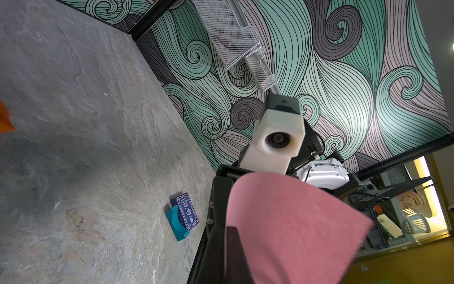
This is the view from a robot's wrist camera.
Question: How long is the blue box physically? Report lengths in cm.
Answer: 8.8 centimeters

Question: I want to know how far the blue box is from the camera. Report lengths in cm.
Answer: 43.2 centimeters

